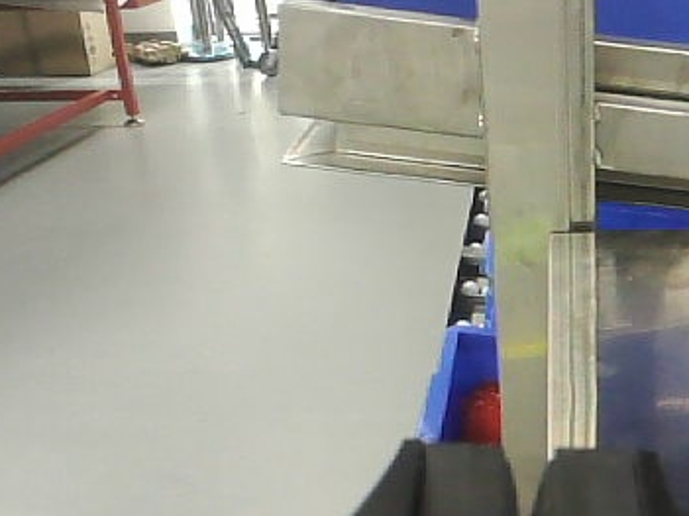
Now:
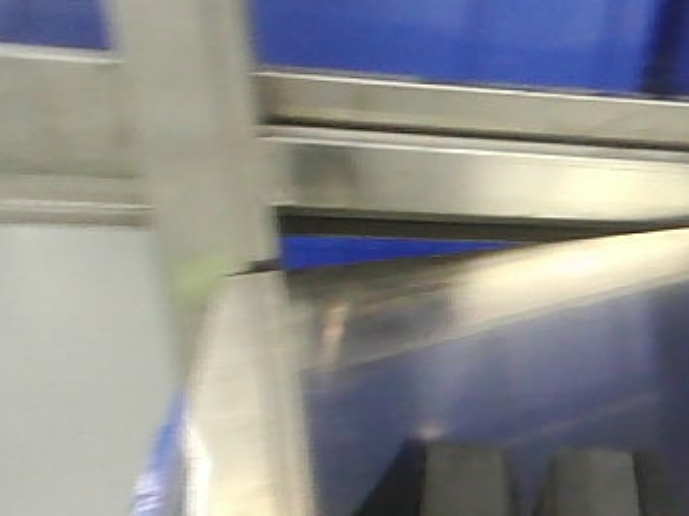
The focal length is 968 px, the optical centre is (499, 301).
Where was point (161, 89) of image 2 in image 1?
[514, 53]
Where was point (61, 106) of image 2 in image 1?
[414, 67]
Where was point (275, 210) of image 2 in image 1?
[596, 175]
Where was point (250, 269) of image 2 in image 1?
[571, 229]
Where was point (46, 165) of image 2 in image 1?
[393, 120]
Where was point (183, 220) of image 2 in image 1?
[517, 176]
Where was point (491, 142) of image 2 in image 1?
out of view
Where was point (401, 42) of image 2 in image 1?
out of view
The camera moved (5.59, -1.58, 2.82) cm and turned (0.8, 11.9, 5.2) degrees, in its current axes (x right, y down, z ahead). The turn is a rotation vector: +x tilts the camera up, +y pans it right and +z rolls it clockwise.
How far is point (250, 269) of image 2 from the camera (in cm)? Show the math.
Match in image 1: (571, 229)
Lens distortion: small
With the camera's turn undone = (571, 229) rotated by (-0.8, -11.9, -5.2) degrees = (363, 245)
Disparity in x = 363 - 250 = 113 px
Pixels from centre = 363 - 499 = -136 px
Depth = (focal length * move right - pixels from centre * move ahead) / disparity = (968 * 5.59 - (-136) * 2.82) / 113 = (5411.12 - (-383.52)) / 113 = 5794.64 / 113 = 51.3 cm
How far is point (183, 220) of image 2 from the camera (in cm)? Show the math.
Match in image 1: (517, 176)
Lens distortion: small
With the camera's turn undone = (517, 176) rotated by (-0.8, -11.9, -5.2) degrees = (303, 196)
Disparity in x = 303 - 183 = 120 px
Pixels from centre = 303 - 499 = -196 px
Depth = (focal length * move right - pixels from centre * move ahead) / disparity = (968 * 5.59 - (-196) * 2.82) / 120 = (5411.12 - (-552.72)) / 120 = 5963.84 / 120 = 49.7 cm
